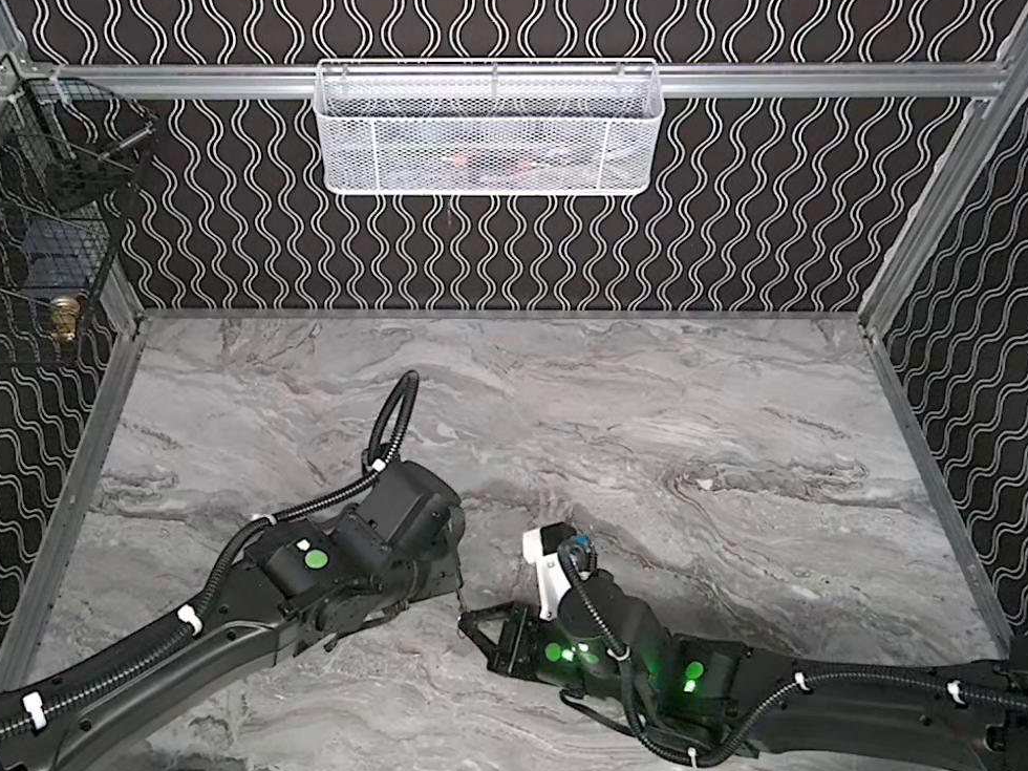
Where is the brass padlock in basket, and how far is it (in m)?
(63, 309), 0.821 m
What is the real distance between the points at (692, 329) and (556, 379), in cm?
24.2
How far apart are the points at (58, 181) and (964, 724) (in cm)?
102.8
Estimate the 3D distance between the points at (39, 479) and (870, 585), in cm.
105.2
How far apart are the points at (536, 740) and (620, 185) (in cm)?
63.4
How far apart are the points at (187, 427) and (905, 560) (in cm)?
95.0
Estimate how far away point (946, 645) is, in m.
0.902
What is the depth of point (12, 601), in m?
0.974
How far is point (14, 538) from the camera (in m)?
0.970
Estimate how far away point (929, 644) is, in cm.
90.2
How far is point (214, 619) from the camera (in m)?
0.498
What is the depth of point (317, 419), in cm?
109.7
